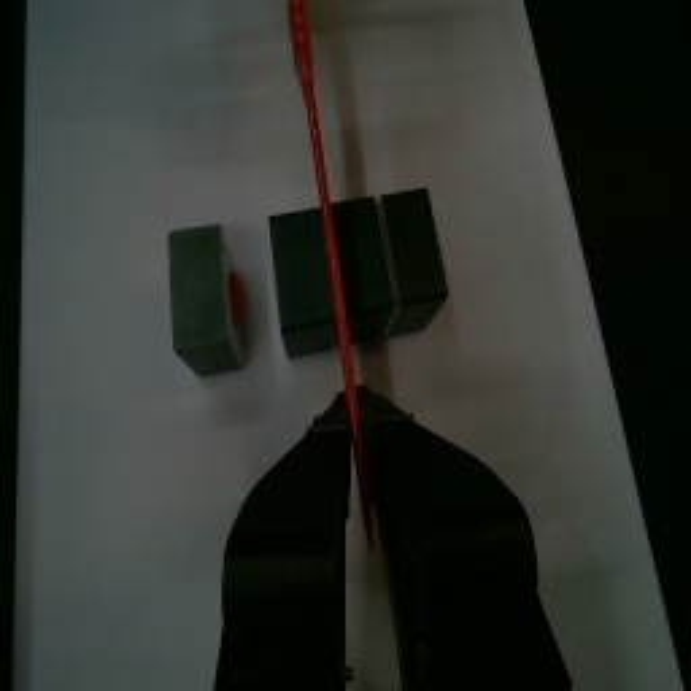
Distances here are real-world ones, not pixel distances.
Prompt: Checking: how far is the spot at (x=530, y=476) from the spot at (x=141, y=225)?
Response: About 20.4 cm.

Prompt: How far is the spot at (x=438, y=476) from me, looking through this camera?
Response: 8.8 cm from the camera.

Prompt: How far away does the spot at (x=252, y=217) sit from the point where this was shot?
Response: Estimated at 20.5 cm.

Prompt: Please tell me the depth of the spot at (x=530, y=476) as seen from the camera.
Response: It's 19.5 cm away.

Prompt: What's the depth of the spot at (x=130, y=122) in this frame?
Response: Around 20.8 cm.

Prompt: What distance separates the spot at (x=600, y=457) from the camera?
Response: 20.0 cm.

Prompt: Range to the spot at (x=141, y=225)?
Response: That's 19.9 cm.

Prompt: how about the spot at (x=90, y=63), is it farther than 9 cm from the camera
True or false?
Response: True.

